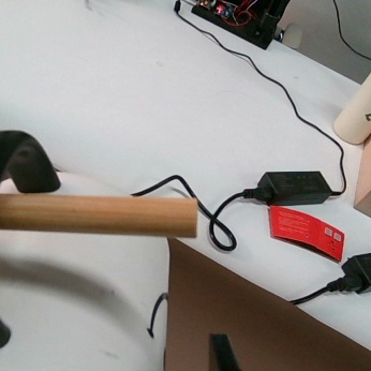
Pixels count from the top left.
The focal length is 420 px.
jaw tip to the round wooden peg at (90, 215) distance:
9cm
